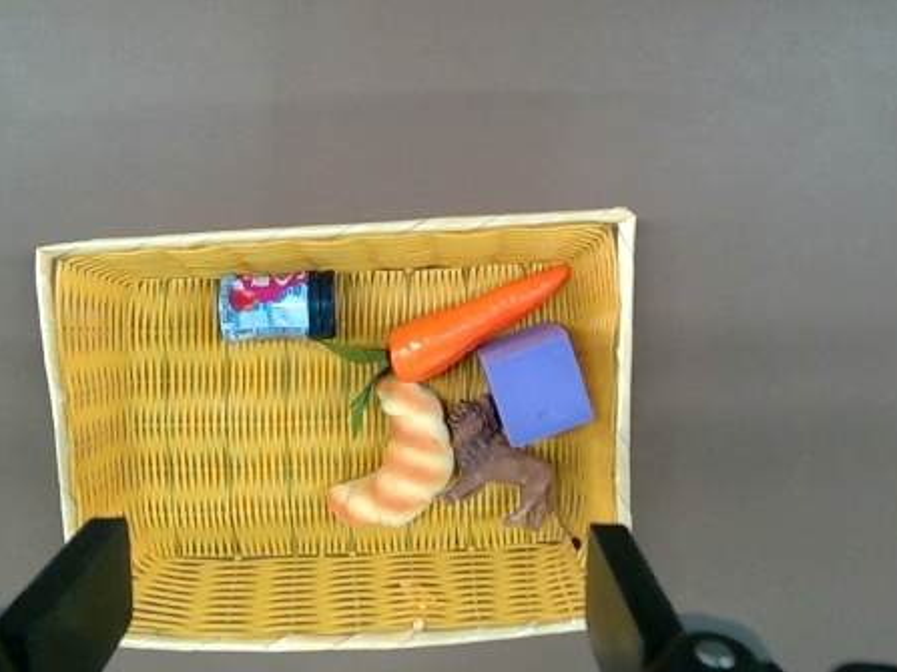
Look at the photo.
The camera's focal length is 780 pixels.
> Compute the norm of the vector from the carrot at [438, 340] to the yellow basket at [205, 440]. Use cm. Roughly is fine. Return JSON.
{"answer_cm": 19}
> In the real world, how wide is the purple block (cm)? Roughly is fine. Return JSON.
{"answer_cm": 6}
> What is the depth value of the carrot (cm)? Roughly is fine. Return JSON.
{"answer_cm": 54}
